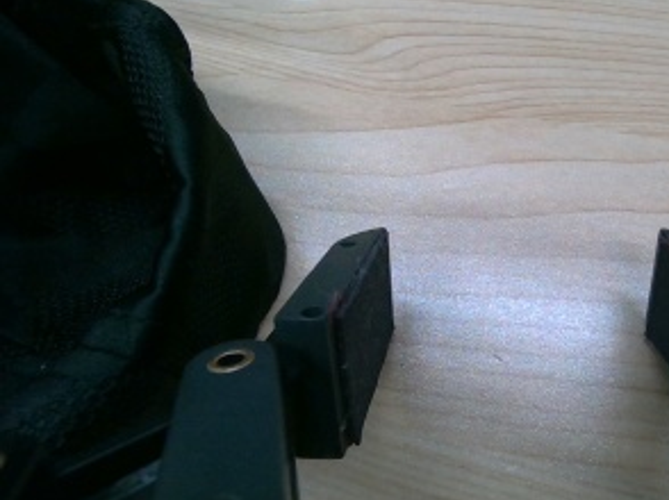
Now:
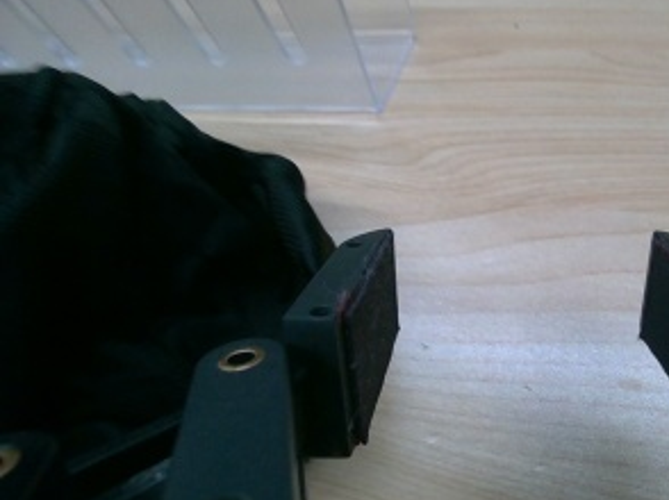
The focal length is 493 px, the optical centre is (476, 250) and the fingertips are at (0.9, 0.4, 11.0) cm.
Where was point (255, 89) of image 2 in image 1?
out of view
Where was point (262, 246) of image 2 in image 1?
[119, 141]
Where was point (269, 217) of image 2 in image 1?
[127, 95]
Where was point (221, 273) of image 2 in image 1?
[47, 177]
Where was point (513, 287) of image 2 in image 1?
[482, 222]
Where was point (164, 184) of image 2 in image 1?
out of view
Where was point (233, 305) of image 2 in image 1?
[77, 228]
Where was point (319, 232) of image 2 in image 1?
[206, 122]
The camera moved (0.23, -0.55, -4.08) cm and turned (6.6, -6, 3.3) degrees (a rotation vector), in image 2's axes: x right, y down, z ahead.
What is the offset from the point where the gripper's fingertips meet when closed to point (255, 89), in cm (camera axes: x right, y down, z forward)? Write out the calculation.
Same point in image 1: out of view, so can't triangulate
Estimated depth ≈ 22.0 cm
Right of the camera = (x - centre x) * depth / focal length = (255 - 476) * 22.0 / 493 = -9.9 cm
Down from the camera = (y - centre y) * depth / focal length = (89 - 250) * 22.0 / 493 = -7.2 cm
Offset = (right, down, depth) - fingertips = (-9.9, -7.2, 22.0) - (0.9, 0.4, 11.0) = (-10.8, -7.6, 11.0) cm
Between the fingers? no
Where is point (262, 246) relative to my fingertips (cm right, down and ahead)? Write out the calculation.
Same point in image 1: (119, 141)
Lens distortion: small
Without the rotation = (119, 141) rotated by (-6.6, 6, -3.3) degrees = (194, 222)
Disparity in x = 194 - 262 = -68 px
Pixels from centre = 194 - 476 = -282 px
Depth = (focal length * move right - pixels from centre * move ahead) / disparity = (493 * 0.23 - (-282) * (-4.08)) / (-68) = (113.39 - 1150.56) / (-68) = -1037.17 / (-68) = 15.3 cm
Right of the camera = (x - centre x) * depth / focal length = (262 - 476) * 15.3 / 493 = -6.6 cm
Down from the camera = (y - centre y) * depth / focal length = (246 - 250) * 15.3 / 493 = -0.1 cm
Offset = (right, down, depth) - fingertips = (-6.6, -0.1, 15.3) - (0.9, 0.4, 11.0) = (-7.5, -0.5, 4.3) cm
Between the fingers? no
